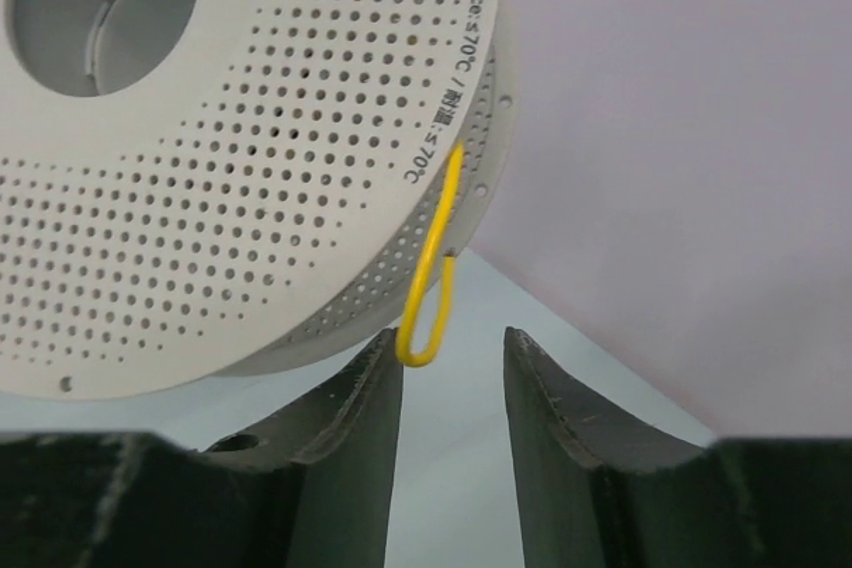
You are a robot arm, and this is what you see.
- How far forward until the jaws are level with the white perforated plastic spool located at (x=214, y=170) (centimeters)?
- Measured along the approach axis, the fingertips are short of the white perforated plastic spool located at (x=214, y=170) by 1.6 centimeters.
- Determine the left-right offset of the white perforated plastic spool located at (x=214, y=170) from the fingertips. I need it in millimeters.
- The side offset from the fingertips to the white perforated plastic spool located at (x=214, y=170) works out to 53 millimeters to the left.
